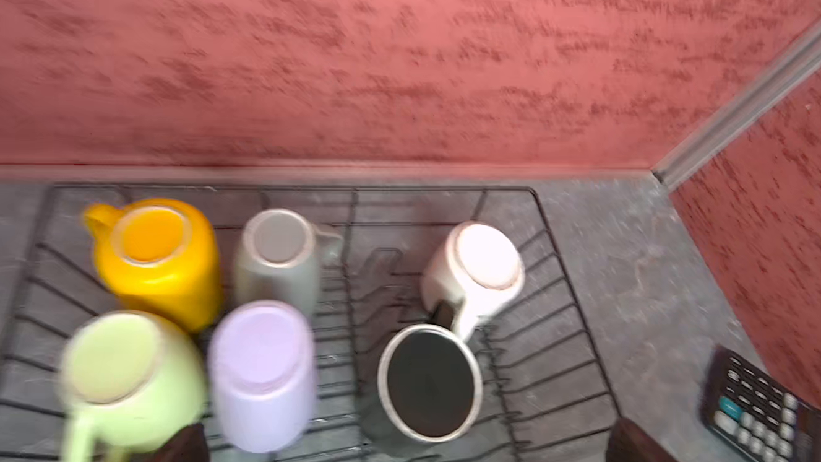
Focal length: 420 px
I need to know whether the white mug at (x=474, y=275) is less than 200 millimetres from the hand's fingertips. Answer: No
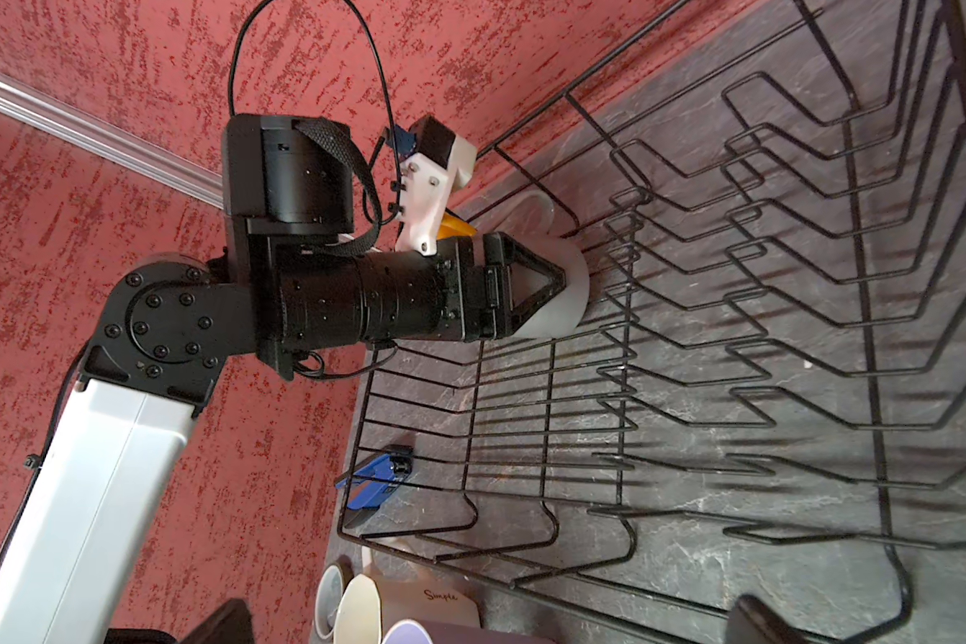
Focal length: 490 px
I need to know whether the rack at (x=780, y=417) is less than 130 millimetres from the hand's fingertips. Answer: No
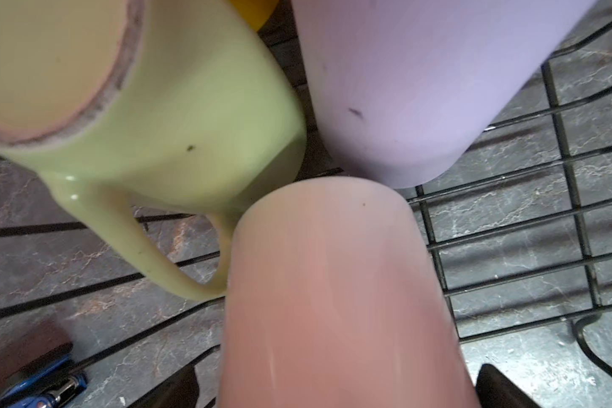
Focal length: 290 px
I need to know whether the lilac tumbler at (x=424, y=44) is less than 48 millimetres from the hand's fingertips. Answer: No
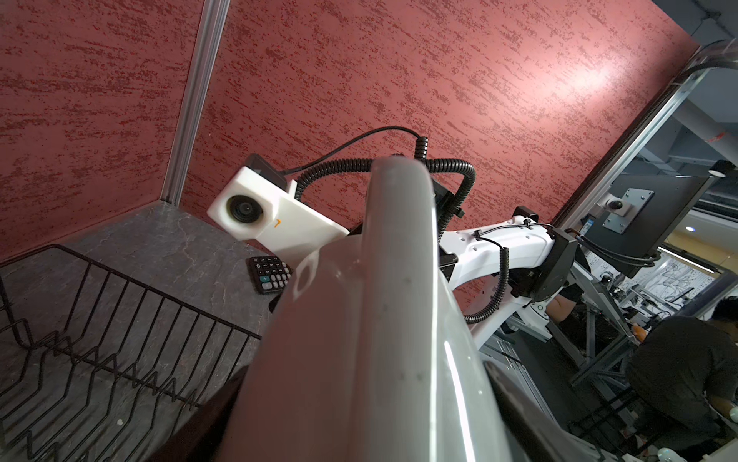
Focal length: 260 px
I need to know whether the rack at (x=116, y=358) is less than 1000 millimetres from the hand's fingertips. Answer: Yes
